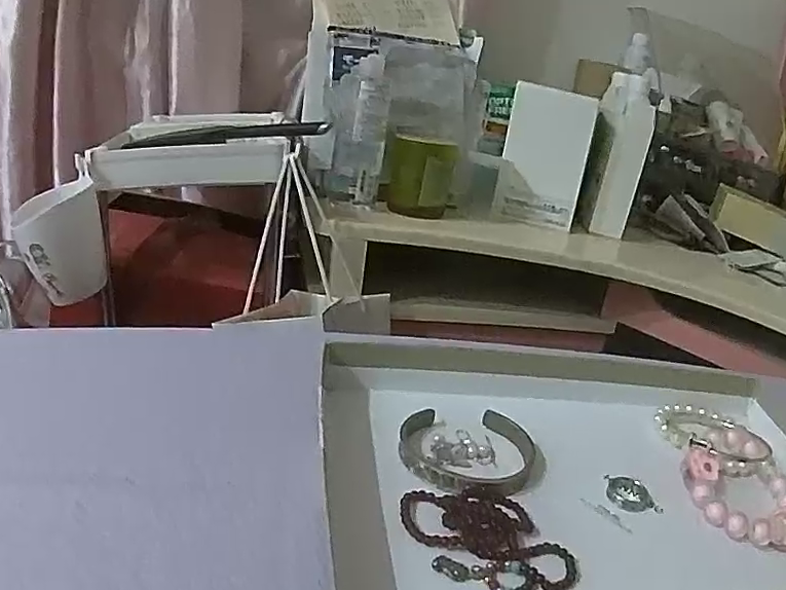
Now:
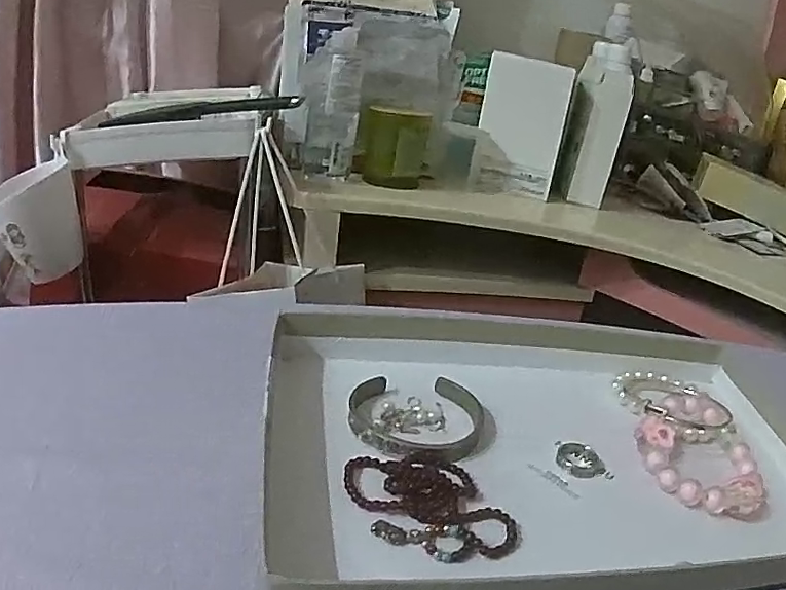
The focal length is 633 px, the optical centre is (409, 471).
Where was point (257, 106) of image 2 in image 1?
[284, 131]
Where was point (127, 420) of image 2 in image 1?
[170, 449]
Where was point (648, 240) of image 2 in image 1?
[669, 271]
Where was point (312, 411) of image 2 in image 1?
[363, 444]
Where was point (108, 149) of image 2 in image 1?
[133, 171]
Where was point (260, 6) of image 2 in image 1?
[284, 31]
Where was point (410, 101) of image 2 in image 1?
[436, 129]
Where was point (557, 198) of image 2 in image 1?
[579, 229]
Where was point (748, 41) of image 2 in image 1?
[763, 71]
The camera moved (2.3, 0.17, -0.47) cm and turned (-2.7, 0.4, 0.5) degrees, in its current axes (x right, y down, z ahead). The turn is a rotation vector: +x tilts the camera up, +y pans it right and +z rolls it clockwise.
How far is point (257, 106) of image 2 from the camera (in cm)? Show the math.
Same point in image 1: (284, 131)
Lens distortion: too large to triangulate
Depth by eye ≈ 58.4 cm
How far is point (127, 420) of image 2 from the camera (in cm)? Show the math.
Same point in image 1: (170, 449)
Lens distortion: too large to triangulate
Depth by eye ≈ 29.3 cm
